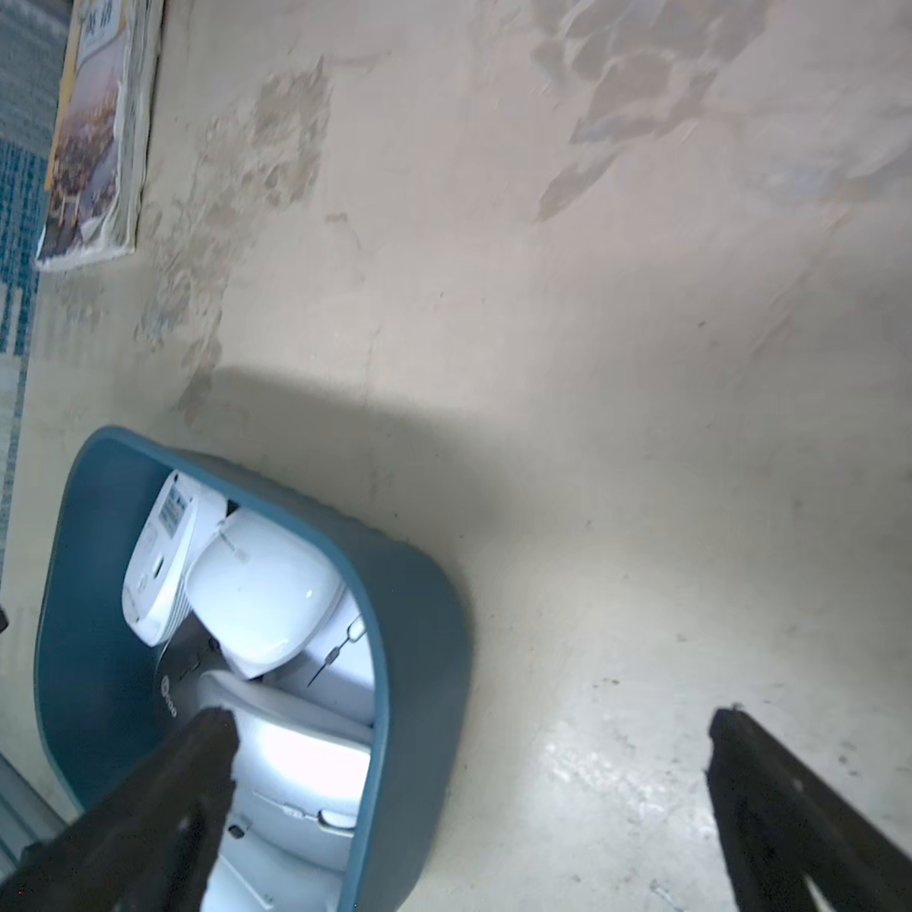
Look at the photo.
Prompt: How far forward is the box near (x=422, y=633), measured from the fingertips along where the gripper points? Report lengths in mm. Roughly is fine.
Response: 65

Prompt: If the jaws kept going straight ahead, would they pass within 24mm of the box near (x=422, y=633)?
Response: No.

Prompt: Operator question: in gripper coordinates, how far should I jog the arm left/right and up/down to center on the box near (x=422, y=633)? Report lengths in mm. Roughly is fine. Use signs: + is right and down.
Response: [-17, 39]

